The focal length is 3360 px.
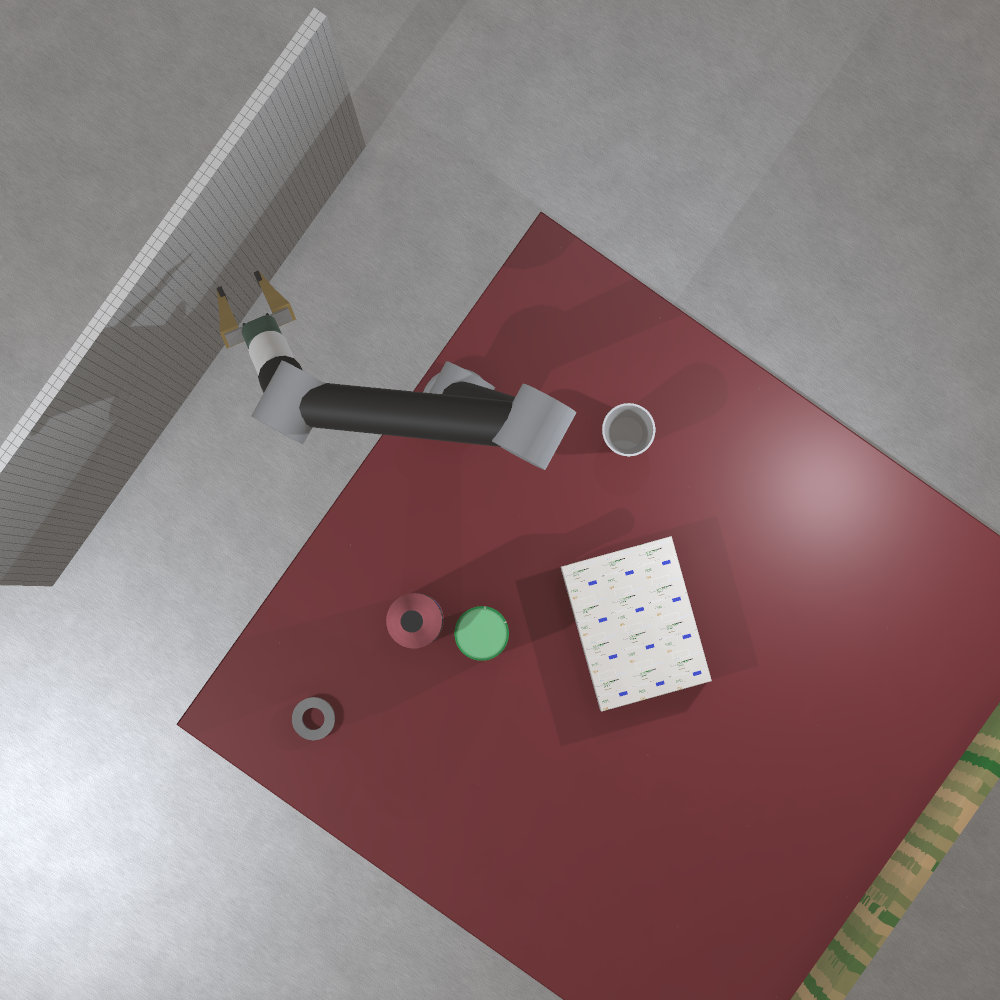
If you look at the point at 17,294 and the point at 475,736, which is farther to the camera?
the point at 17,294

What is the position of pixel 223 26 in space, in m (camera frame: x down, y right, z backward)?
(-0.810, -0.473, -5.752)

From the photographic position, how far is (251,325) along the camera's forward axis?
455.1 centimetres

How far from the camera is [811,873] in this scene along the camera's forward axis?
479.2 cm

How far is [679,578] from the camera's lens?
474.0 cm

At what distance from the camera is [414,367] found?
573.5cm

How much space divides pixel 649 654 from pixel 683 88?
1.37m

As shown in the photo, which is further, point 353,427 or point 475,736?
point 475,736

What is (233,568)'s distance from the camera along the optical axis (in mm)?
5725

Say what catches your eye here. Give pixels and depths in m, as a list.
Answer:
- cup (628, 429): 4.806 m
- jar (481, 633): 4.671 m

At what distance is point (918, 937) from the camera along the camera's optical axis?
5707 mm

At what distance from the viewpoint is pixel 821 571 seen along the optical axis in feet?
15.76

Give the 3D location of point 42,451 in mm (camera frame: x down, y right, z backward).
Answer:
(-67, -632, -4644)

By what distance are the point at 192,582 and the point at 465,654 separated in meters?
1.14

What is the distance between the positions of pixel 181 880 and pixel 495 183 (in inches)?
51.24

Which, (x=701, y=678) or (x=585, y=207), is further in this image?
(x=585, y=207)

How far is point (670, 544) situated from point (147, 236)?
1405mm

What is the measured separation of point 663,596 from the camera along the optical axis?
15.549ft
